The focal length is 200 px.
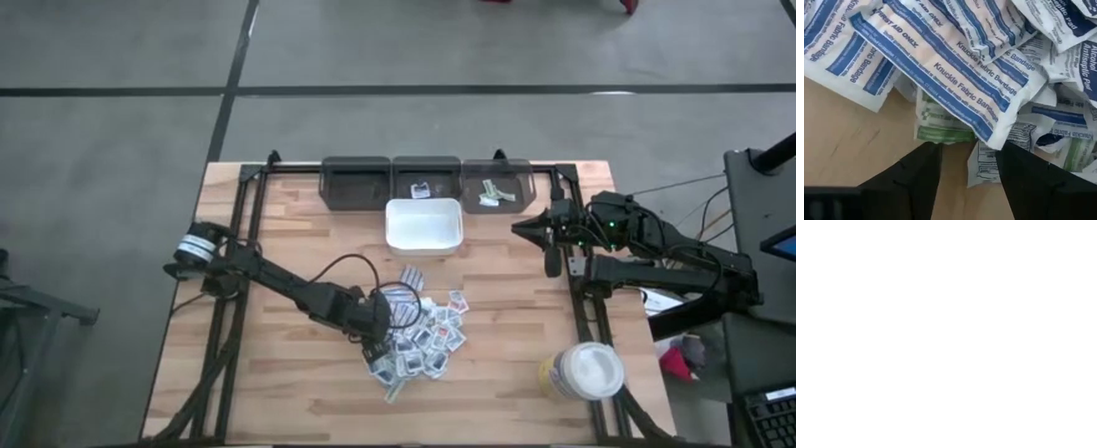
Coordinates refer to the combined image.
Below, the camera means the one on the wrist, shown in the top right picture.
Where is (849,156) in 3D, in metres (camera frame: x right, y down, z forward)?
(-0.051, 0.023, 0.098)

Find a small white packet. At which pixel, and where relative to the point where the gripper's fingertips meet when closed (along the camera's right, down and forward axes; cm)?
(985, 165), offset (1.0, 0.9, -0.4)

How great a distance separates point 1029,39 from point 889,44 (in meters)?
0.069

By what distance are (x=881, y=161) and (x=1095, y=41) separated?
5.15 inches

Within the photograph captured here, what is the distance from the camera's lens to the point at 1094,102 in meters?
0.096

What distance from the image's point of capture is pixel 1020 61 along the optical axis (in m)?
0.099

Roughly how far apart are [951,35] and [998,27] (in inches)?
0.94

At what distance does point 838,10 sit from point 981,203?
4.83 inches

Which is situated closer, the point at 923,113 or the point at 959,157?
the point at 923,113

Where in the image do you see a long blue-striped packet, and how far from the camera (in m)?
(994, 138), 0.087 m

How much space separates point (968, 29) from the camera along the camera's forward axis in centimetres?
9.0

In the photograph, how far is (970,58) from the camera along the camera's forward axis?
92 millimetres

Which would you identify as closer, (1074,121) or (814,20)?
(814,20)

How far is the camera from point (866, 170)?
99 millimetres

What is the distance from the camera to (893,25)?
84 millimetres

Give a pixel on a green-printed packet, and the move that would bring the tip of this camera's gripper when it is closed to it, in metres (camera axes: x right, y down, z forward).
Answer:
(942,133), offset (-0.012, -0.009, -0.017)

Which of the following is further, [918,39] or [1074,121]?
[1074,121]

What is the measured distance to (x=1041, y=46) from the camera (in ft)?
0.332

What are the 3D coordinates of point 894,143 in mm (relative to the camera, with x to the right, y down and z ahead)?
(-29, 17, 102)

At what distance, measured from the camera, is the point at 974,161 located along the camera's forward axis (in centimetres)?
10.6
